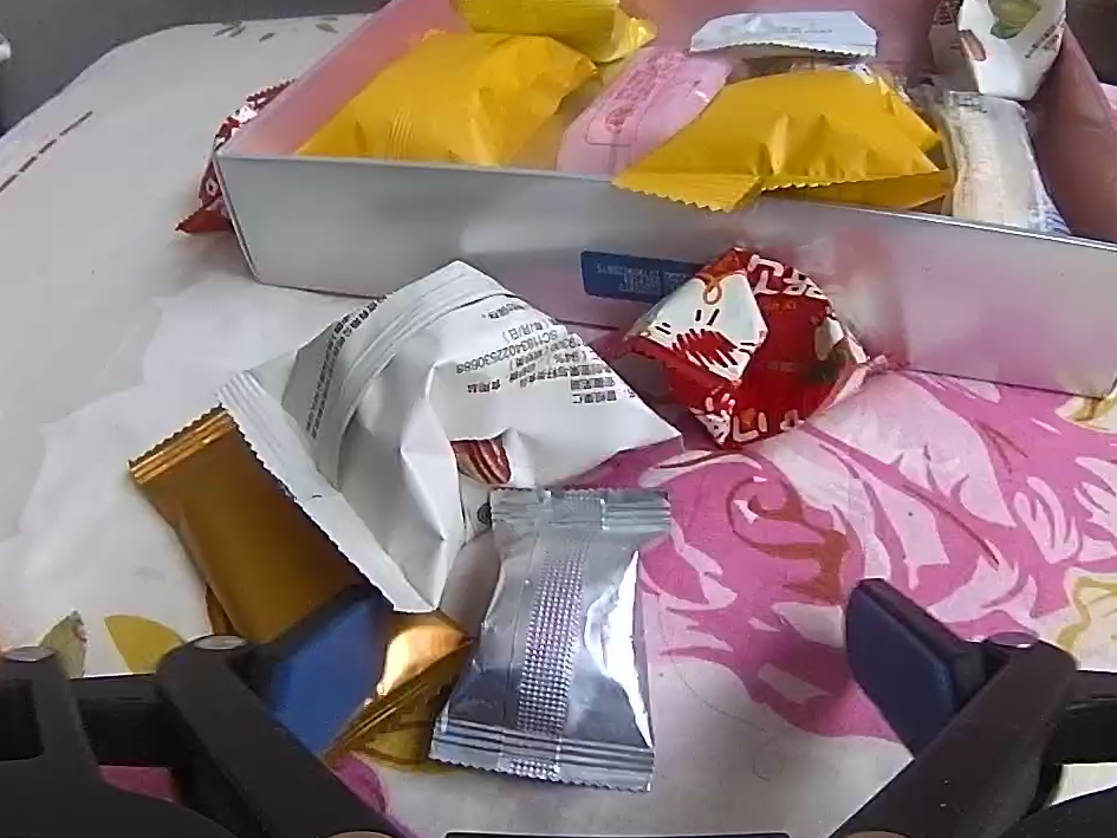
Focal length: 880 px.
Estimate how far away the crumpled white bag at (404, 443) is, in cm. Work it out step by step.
Real size ≈ 6.1 cm
Edges: (307, 514), (566, 328)
Size in the image = sqrt((566 - 307)^2 + (514 - 328)^2) = 319 px
Distance from the camera = focal length * real size / size in the image = 880 * 6.1 / 319 = 16.8 cm
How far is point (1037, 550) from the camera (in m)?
0.175
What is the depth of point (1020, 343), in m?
0.200
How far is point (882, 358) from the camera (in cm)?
21.2
